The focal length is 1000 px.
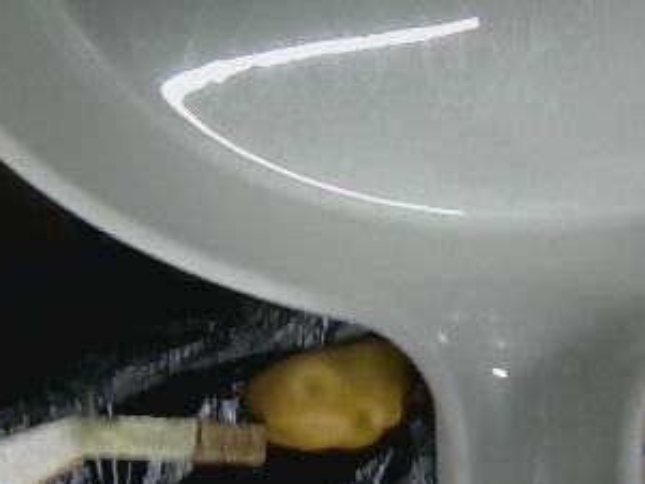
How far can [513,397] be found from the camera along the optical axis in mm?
144

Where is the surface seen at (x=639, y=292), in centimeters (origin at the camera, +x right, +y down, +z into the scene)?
(5.0, 0.8, 15.4)

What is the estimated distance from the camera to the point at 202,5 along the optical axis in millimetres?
201

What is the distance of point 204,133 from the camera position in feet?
0.647

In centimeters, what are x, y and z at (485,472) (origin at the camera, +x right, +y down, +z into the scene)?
(2.3, 3.3, 13.9)

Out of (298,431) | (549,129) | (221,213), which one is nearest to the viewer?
(221,213)

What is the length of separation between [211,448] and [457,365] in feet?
1.112

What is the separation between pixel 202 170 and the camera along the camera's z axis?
7.38 inches

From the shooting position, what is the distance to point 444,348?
0.488 feet

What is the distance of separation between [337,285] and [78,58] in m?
0.071

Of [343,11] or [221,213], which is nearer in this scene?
[221,213]

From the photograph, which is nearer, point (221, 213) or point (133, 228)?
point (133, 228)

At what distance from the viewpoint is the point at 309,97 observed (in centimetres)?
20.0

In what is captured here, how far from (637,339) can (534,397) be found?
0.060ft

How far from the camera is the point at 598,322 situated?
15.0cm

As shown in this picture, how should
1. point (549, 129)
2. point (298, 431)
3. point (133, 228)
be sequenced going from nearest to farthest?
point (133, 228), point (549, 129), point (298, 431)

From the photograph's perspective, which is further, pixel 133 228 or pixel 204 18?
pixel 204 18

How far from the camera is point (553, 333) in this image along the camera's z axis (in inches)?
5.89

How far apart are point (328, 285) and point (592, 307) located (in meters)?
0.041

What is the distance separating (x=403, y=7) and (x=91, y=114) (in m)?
0.065

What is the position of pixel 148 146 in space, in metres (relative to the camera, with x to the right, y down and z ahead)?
(-0.030, -0.017, 0.186)

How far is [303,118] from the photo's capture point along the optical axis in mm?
199
